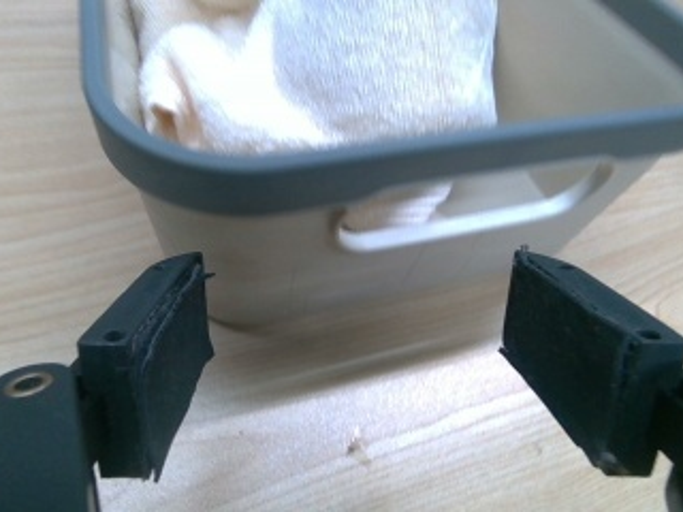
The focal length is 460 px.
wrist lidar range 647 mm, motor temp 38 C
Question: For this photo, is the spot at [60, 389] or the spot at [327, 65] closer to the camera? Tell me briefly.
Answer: Should be the spot at [60, 389].

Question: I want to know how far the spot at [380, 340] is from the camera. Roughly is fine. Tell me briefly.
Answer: Looks like 18 centimeters.

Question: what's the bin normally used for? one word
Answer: Storage

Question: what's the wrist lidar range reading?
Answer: 647 mm

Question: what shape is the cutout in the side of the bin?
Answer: It's a long slot with rounded ends.

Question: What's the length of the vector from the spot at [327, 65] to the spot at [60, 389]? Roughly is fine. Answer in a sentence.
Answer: My estimate is 12 centimeters.

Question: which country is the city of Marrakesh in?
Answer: Morocco

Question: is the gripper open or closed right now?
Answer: The gripper is open.

